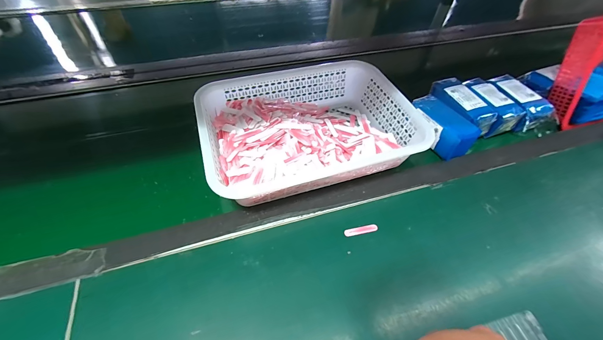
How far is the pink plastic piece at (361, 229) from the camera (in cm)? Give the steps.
Opposite edges: (343, 234), (378, 227)
Actual span ≈ 5.2 cm
Span in the image = √((378 − 343)² + (234 − 227)²) = 36 px
Focal length ≈ 270 px
Distance = focal length × actual span ÷ span in the image = 270 × 5.2 ÷ 36 = 39.0 cm
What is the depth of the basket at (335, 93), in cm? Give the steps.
Opposite edges: (202, 160), (430, 123)
Actual span ≈ 42.1 cm
Span in the image = √((430 − 202)² + (160 − 123)²) = 231 px
Distance = focal length × actual span ÷ span in the image = 270 × 42.1 ÷ 231 = 49.2 cm
